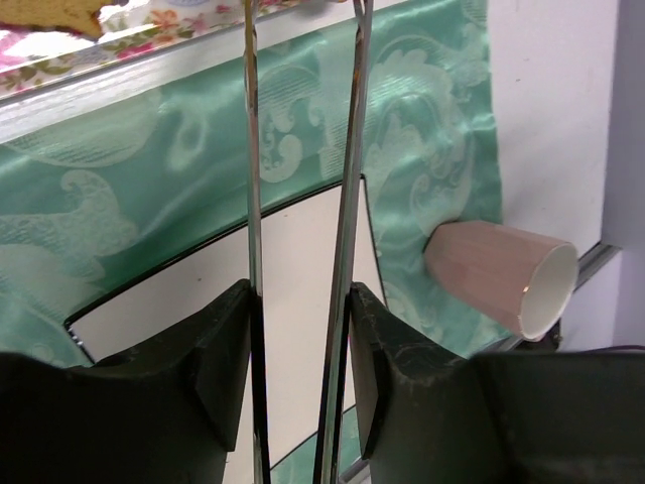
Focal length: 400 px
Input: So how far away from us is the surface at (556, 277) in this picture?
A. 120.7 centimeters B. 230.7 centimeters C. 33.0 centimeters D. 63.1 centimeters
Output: C.
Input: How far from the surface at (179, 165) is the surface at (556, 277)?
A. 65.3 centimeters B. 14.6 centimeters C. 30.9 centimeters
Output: C.
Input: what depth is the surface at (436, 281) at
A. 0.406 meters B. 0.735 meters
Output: A.
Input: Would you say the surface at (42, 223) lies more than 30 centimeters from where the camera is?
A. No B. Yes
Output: A.
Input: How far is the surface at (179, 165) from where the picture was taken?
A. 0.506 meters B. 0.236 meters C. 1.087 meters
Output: B.
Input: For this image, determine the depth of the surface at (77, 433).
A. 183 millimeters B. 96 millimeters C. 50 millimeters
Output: C.
